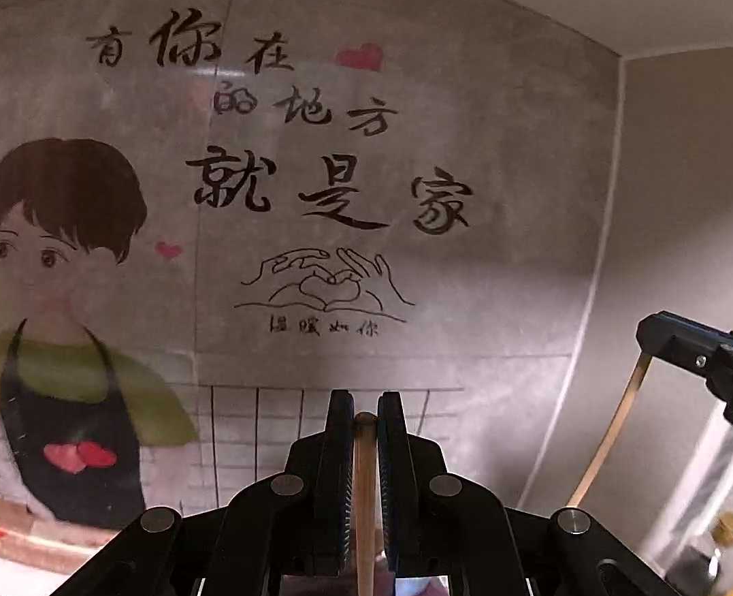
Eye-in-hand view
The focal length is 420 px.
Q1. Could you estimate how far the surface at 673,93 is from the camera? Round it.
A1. I'd say 11 in.

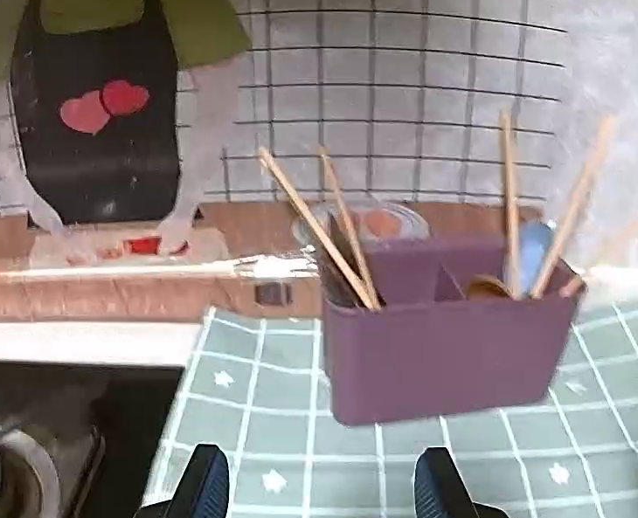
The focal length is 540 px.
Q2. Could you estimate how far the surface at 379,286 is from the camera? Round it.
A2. I'd say 16 in.

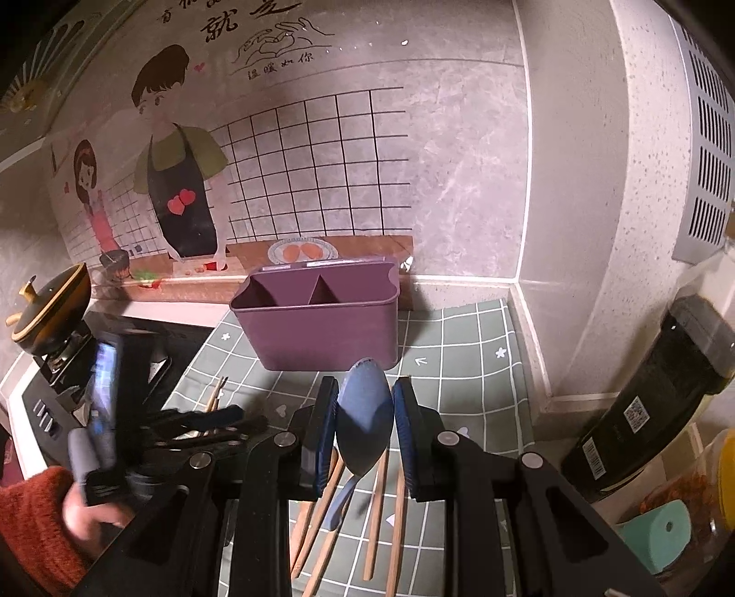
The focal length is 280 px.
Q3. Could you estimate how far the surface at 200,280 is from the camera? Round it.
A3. I'd say 19 in.

